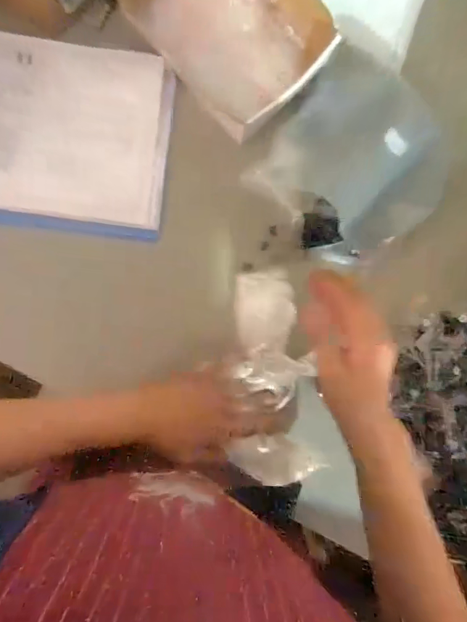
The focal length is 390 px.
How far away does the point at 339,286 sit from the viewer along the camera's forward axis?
508 mm

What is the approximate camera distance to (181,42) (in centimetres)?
49.5

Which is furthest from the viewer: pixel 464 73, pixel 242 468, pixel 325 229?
pixel 464 73

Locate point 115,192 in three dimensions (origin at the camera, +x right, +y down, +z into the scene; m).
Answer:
(-0.151, -0.151, 0.492)

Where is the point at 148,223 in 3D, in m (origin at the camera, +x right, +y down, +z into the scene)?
(-0.107, -0.110, 0.487)

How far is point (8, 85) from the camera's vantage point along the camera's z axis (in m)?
0.466

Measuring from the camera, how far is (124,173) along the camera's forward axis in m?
0.488

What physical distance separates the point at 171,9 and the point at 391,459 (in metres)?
0.567

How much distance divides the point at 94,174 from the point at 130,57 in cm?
14.2

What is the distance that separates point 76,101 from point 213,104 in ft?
0.563

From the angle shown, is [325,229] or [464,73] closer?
[325,229]

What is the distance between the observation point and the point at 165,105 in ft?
1.570

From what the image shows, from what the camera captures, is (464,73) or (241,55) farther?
(464,73)

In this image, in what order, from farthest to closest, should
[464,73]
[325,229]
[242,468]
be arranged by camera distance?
1. [464,73]
2. [325,229]
3. [242,468]

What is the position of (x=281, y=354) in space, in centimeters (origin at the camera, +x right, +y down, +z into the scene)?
(5.7, 5.2, 46.7)

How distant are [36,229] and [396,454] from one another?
47.1 centimetres

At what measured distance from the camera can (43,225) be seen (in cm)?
48.1

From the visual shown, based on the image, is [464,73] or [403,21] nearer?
[403,21]

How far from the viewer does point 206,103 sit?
1.655 ft

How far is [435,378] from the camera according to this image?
0.506 m

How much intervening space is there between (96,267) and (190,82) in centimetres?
26.8

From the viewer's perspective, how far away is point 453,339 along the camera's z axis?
537 millimetres

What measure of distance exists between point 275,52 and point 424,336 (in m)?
0.418
